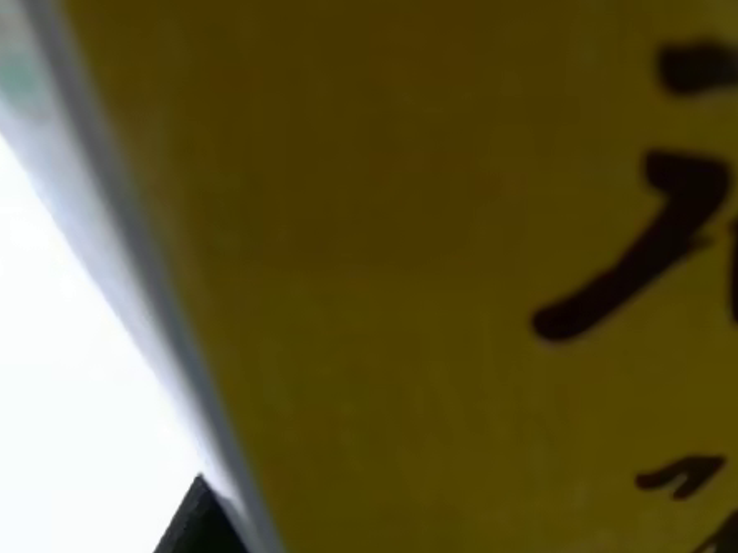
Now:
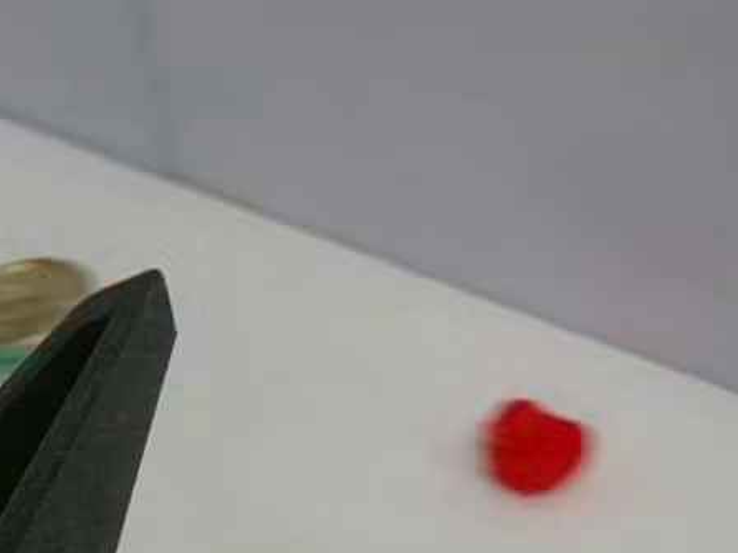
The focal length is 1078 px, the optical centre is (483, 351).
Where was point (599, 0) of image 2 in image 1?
out of view
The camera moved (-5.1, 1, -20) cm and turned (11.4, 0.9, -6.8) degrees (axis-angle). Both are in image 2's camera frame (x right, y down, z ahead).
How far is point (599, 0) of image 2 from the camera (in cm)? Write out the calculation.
Match in image 1: out of view, so can't triangulate
Depth ≈ 46.6 cm
